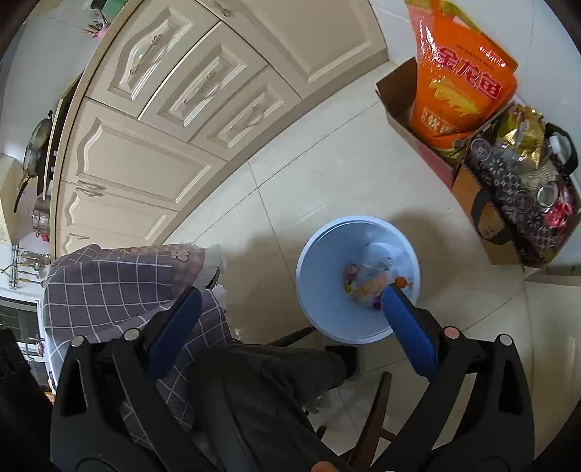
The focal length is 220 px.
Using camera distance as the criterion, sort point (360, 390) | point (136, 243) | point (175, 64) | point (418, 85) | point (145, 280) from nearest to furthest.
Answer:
point (145, 280)
point (418, 85)
point (175, 64)
point (360, 390)
point (136, 243)

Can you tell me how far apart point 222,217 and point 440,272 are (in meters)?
0.897

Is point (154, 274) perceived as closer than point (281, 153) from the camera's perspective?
Yes

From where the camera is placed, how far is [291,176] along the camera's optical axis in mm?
835

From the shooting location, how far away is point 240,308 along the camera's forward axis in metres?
0.861

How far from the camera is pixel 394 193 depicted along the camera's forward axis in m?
0.632

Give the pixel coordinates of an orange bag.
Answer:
(461, 86)

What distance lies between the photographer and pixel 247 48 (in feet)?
1.638

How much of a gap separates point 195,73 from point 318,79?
0.435 metres

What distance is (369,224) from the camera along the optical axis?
0.424m

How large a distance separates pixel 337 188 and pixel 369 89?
1.416 feet

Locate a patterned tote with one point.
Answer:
(523, 203)

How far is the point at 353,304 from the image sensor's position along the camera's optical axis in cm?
58.6

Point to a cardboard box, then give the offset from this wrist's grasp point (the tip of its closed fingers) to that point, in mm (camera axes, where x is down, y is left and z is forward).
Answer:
(399, 97), offset (-427, -330, 420)

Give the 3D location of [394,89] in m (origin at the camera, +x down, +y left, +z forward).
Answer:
(-0.398, -0.302, 0.523)

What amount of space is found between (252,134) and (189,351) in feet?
2.596

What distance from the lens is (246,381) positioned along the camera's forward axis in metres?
0.230

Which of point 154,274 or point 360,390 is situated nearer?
point 154,274

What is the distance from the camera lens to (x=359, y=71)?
0.702 m

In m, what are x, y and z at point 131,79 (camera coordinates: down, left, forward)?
(-0.417, 0.461, 0.415)
